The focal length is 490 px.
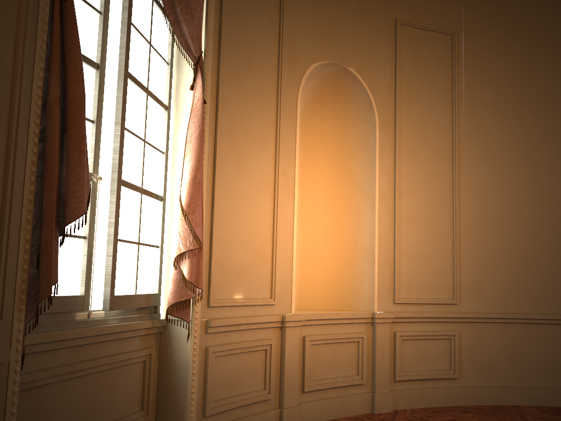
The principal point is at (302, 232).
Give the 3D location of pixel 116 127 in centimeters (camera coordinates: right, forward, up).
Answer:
(-102, 266, 58)

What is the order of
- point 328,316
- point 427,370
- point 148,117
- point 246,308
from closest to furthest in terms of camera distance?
1. point 148,117
2. point 246,308
3. point 328,316
4. point 427,370

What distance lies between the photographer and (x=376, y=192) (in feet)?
15.0

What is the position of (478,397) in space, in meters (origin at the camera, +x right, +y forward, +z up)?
(1.70, 4.71, -1.59)

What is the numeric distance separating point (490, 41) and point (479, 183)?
153 cm

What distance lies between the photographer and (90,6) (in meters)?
2.62

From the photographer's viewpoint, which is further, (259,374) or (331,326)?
(331,326)

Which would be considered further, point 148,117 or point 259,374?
point 259,374

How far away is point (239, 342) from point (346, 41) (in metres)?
2.89

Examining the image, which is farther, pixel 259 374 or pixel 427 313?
pixel 427 313

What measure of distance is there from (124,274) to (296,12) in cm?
270

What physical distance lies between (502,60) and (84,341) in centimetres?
478

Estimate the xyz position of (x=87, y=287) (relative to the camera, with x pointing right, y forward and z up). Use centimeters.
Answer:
(-114, 257, -29)

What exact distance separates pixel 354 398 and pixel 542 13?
14.5ft

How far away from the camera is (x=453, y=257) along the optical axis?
483 cm

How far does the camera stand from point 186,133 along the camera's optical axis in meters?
3.32

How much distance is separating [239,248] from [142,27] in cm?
157

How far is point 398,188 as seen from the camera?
467 cm

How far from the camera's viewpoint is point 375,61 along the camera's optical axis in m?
4.69

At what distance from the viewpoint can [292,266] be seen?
396 cm

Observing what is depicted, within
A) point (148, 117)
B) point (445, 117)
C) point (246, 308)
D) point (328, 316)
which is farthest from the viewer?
point (445, 117)

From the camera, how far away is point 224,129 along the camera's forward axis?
3444 millimetres

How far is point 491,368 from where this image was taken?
188 inches
